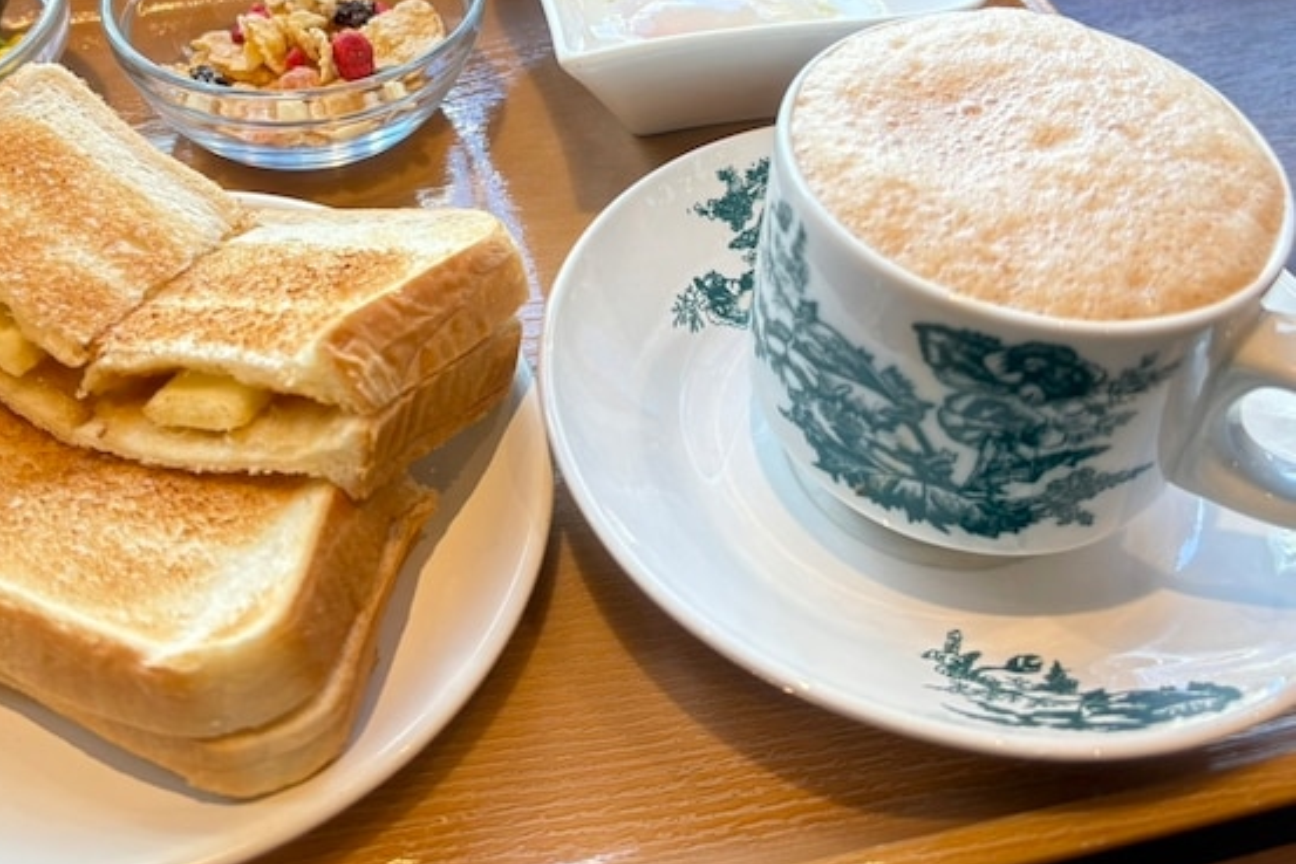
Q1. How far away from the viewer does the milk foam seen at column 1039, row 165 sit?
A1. 30.5 cm

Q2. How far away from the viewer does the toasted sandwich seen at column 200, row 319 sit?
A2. 35.0 cm

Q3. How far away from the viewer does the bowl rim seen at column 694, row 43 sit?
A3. 41.8 cm

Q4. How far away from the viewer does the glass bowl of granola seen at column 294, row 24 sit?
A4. 45.4 cm

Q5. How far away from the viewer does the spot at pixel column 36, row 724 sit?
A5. 32.0 cm

